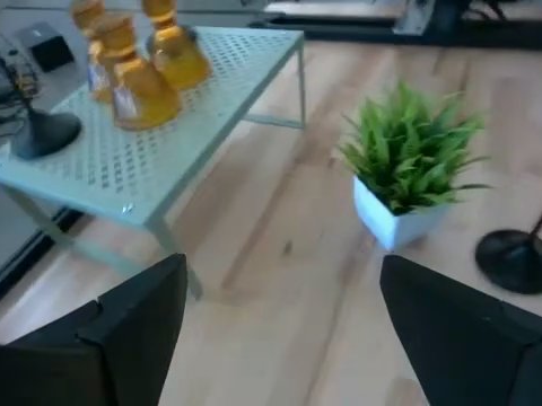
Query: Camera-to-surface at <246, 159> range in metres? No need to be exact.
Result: It's 0.50 metres away.
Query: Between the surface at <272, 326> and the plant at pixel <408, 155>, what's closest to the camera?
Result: The plant at pixel <408, 155> is nearer the lens.
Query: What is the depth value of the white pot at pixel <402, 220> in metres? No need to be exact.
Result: The depth is 0.33 metres.
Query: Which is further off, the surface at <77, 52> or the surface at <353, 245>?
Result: The surface at <77, 52>.
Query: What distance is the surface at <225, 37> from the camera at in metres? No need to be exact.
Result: I'd estimate 0.46 metres.
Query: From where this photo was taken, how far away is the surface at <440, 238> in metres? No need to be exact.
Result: Approximately 0.38 metres.
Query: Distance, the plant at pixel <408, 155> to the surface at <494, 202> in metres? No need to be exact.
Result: About 0.18 metres, straight-line.
